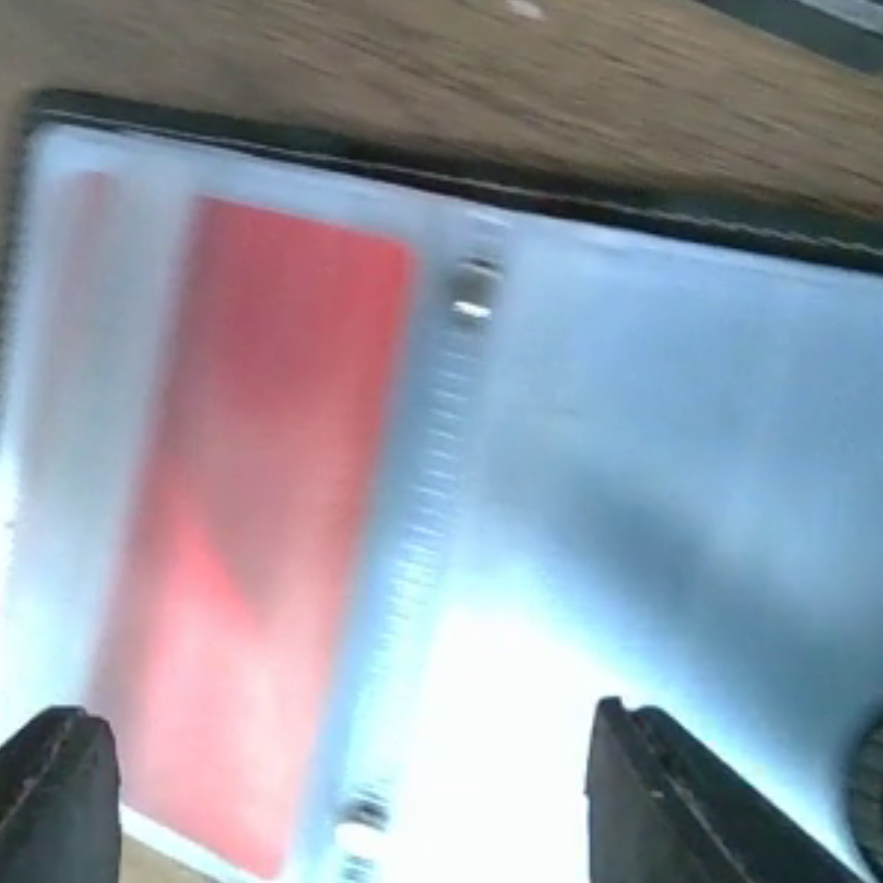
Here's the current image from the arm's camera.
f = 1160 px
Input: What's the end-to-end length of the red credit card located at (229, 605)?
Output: Roughly 8.6 centimetres
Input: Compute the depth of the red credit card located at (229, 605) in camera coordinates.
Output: Roughly 15.4 centimetres
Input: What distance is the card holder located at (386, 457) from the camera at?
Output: Roughly 14.3 centimetres
